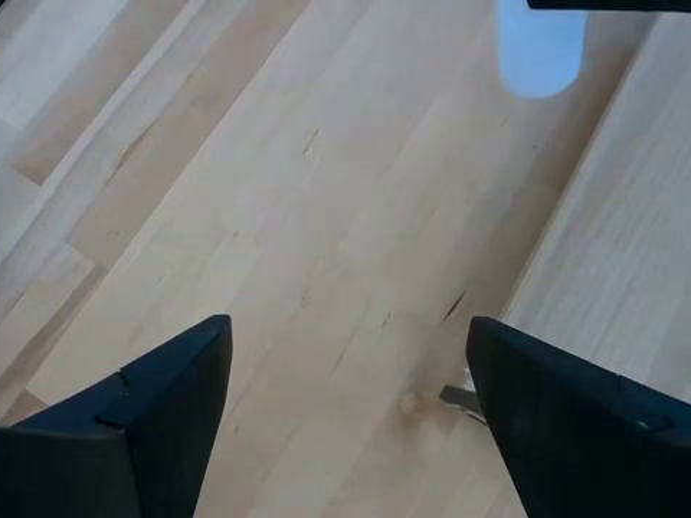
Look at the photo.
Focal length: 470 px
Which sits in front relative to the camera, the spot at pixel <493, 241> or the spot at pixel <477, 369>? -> spot at pixel <477, 369>
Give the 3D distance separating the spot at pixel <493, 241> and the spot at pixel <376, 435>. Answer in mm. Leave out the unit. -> 170
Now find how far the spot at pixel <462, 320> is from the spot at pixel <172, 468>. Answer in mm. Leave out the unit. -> 304
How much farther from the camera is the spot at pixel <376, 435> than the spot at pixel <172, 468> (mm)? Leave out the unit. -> 261
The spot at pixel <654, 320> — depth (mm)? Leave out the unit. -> 315
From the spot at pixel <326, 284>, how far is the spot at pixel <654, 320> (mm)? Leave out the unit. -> 219
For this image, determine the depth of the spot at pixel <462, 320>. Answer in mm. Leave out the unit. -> 354
